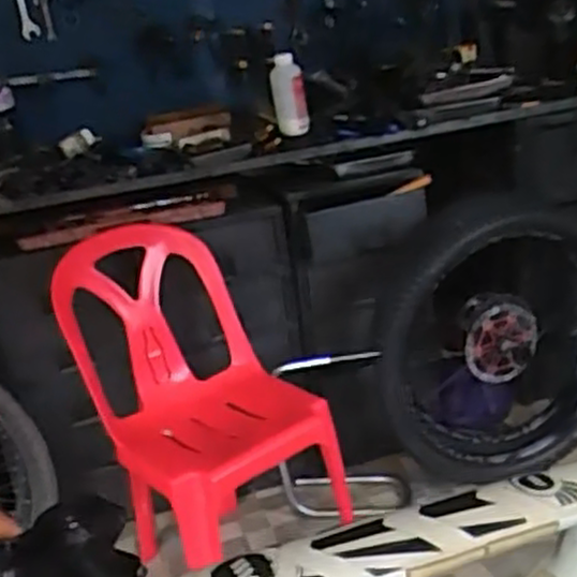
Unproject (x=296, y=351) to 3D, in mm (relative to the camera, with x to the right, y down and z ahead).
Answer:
(20, 158, 2066)

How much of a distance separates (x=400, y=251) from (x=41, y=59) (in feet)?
3.22

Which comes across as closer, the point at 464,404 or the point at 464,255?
the point at 464,255

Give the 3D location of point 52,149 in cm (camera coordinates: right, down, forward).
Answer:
(-55.7, -32.7, 196.8)

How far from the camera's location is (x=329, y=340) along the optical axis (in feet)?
6.70

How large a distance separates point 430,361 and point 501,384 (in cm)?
19.7

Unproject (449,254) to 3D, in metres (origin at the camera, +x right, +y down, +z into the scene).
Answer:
(0.358, -0.075, 1.822)

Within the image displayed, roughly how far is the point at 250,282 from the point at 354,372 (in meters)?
0.34

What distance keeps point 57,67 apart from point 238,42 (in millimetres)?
459

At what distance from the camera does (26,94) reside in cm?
208.7

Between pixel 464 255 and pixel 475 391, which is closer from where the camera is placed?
pixel 464 255

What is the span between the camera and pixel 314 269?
2022mm

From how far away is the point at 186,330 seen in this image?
6.497 feet

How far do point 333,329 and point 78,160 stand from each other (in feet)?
2.39

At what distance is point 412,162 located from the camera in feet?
6.74

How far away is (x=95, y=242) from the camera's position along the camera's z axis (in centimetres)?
182.8

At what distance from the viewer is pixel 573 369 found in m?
2.03

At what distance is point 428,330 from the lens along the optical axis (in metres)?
1.94

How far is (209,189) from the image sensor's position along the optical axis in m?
2.04

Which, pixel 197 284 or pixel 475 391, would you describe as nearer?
pixel 197 284

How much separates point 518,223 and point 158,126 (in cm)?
91.9
